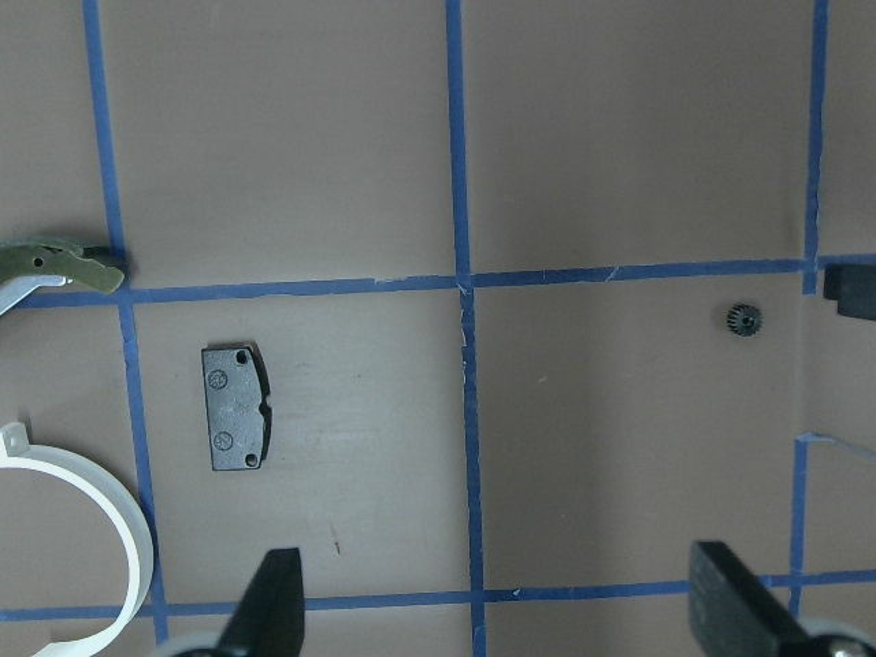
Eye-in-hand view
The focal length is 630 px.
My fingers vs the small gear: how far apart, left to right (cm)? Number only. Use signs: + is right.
19.8
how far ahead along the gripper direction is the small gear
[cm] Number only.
29.4
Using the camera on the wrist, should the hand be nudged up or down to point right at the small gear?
up
